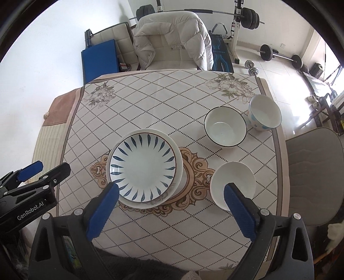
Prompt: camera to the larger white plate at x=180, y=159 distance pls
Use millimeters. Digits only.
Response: 310

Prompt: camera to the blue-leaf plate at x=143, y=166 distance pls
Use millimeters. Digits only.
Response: 341

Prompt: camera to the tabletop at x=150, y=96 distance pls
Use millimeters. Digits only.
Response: 437

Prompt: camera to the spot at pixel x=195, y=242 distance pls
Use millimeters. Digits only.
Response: 279

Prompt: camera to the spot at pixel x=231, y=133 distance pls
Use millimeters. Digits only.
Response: 355

